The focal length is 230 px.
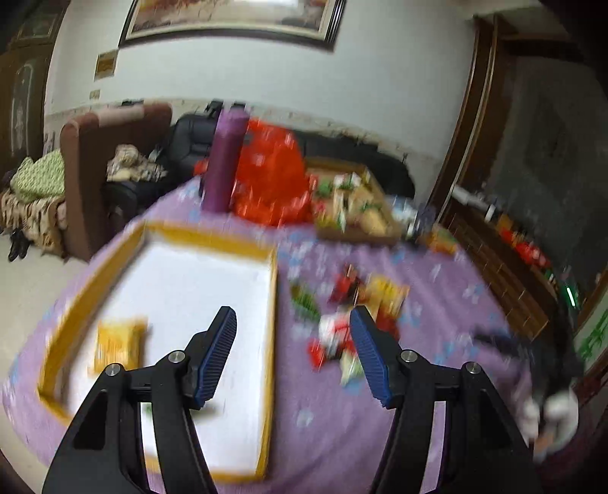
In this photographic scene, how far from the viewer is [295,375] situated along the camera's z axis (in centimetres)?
24.0

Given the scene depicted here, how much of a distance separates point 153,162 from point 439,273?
1622 mm

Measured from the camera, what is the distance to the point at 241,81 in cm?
140.6

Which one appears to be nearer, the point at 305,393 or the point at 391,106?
the point at 305,393

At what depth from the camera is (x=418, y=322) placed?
13.86 inches

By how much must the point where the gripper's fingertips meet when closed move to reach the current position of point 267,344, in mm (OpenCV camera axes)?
(-27, 67, 109)

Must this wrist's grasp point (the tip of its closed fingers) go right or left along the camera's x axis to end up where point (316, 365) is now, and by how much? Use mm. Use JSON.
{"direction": "right", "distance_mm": 28}

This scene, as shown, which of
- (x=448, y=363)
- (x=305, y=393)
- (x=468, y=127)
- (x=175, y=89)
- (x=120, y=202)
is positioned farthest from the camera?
(x=175, y=89)

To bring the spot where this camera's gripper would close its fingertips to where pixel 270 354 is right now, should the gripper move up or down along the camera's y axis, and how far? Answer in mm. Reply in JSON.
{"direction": "down", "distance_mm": 68}

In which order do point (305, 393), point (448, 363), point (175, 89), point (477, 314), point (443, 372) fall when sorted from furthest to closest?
point (175, 89)
point (477, 314)
point (448, 363)
point (305, 393)
point (443, 372)

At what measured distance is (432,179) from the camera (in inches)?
69.91

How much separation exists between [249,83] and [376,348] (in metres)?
1.885

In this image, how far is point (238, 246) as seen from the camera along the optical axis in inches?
14.33

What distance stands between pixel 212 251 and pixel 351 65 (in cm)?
176.7

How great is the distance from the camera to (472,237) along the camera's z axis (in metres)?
1.082

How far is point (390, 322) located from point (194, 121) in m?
1.708

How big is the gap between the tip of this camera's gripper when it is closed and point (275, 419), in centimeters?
14.8

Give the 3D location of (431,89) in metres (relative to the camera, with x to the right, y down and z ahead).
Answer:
(1.126, -1.309, 1.327)

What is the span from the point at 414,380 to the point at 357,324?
0.047m

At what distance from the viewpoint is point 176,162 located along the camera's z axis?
1394mm

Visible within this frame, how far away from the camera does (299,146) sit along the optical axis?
1.489 meters

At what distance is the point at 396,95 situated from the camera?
55.71 inches

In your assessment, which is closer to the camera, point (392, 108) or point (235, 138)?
point (235, 138)

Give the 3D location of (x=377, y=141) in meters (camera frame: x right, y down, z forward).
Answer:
(0.667, -0.854, 1.637)

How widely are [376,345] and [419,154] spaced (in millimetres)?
2075

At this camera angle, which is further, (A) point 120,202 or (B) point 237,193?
(A) point 120,202

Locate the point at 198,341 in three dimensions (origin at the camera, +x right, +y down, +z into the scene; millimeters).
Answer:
(-39, 38, 87)
